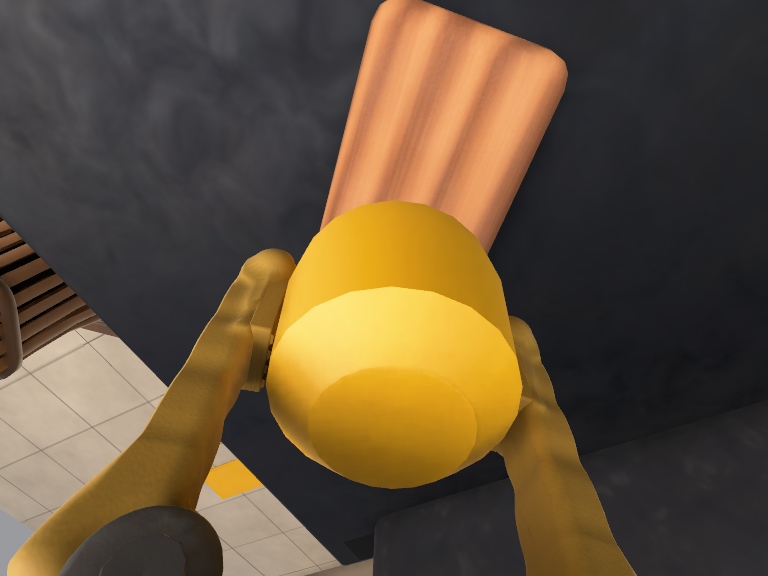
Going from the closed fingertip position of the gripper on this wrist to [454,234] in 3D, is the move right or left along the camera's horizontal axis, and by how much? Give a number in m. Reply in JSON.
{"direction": "right", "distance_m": 0.018}

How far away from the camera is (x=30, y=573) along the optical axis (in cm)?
4.6

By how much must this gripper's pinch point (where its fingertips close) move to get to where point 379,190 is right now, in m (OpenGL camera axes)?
(-0.005, 0.089, -0.168)

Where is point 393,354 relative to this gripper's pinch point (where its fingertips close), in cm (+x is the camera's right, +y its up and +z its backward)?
(0.0, -0.1, 6.1)

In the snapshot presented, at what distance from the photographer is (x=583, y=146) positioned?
1.087 feet

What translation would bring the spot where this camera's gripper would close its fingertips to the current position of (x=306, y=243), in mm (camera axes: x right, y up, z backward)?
(-78, 56, -244)

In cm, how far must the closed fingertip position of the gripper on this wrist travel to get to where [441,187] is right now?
19.4

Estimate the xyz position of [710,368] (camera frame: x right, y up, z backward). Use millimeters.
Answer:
(368, -91, -432)

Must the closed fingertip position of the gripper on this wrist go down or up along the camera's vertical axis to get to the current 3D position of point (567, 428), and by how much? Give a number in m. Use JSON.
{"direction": "down", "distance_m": 0.024}

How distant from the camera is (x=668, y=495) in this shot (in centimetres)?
42.0

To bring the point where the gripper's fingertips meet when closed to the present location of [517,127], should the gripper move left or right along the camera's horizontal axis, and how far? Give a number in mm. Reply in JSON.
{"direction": "right", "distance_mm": 96}

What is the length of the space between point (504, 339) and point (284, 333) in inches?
1.86

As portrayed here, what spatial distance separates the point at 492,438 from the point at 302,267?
0.064 meters

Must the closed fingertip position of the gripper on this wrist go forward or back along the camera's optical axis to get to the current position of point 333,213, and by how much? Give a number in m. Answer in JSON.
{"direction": "forward", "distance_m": 0.183}

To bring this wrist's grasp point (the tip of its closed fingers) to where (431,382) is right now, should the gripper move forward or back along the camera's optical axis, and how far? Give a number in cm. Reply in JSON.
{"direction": "back", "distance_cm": 6.0}

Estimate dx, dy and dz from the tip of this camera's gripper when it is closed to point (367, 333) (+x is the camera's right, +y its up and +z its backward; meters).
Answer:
(-0.005, 0.003, 0.060)

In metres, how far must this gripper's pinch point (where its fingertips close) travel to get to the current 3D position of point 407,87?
0.205

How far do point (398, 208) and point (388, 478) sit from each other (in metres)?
0.071

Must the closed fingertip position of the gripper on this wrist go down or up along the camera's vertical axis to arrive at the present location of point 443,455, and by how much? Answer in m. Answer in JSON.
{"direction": "down", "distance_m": 0.025}

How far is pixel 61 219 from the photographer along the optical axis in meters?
0.375
